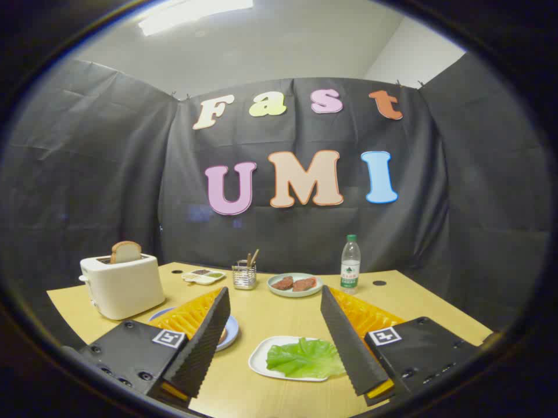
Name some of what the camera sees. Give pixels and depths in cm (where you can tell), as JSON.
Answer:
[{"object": "blue plate", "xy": [232, 331], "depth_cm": 32.5}, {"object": "water bottle", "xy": [349, 262]}, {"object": "white tray", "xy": [258, 359]}, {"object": "pale green plate", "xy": [295, 285], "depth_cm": 64.5}, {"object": "green lettuce leaf", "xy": [306, 358], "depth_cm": 23.6}, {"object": "small sauce dish", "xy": [203, 276], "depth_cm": 73.2}]

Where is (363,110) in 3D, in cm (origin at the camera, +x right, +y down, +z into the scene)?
(51.3, -69.8, 93.7)

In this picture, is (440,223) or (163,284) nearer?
(163,284)

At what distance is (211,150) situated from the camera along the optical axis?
1093 mm

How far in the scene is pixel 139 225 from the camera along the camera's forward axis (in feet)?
2.955

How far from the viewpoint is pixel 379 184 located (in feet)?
2.980

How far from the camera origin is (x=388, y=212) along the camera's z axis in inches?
34.83

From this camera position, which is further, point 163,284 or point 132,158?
point 132,158

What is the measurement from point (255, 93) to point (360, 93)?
699mm

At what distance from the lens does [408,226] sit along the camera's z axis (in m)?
0.826

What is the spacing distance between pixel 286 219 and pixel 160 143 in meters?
1.049

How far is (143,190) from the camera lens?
0.955 m

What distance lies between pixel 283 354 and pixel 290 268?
72.7 cm

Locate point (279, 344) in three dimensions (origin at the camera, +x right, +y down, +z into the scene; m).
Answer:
(0.001, 0.319, 0.297)

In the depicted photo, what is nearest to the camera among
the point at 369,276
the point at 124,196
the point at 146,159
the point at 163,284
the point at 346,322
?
the point at 346,322

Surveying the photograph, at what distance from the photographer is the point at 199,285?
0.655 meters

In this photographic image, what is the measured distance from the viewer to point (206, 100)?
1140 millimetres

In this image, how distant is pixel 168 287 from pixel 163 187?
30.42 inches
